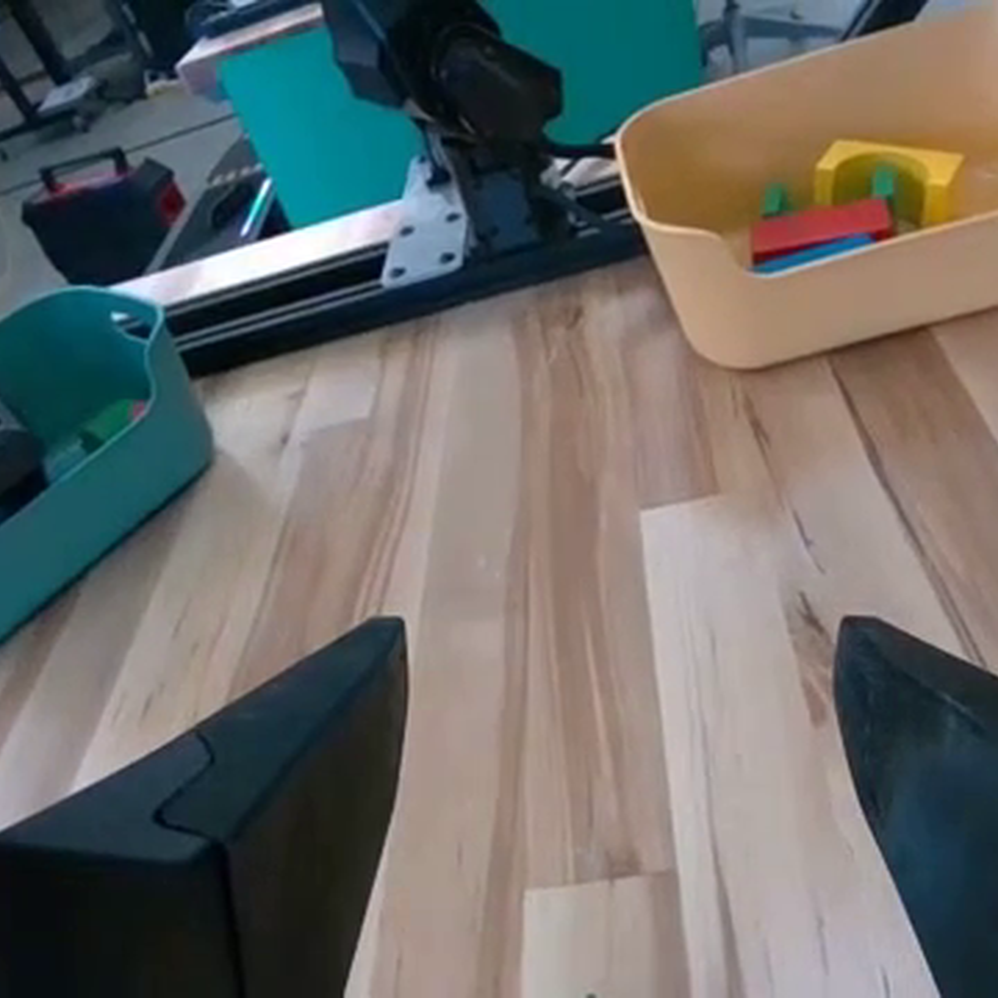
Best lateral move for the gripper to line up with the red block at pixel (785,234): right.
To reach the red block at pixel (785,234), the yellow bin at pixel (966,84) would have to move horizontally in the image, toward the left.
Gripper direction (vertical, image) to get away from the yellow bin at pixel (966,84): down.
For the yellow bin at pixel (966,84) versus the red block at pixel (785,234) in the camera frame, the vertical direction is up.
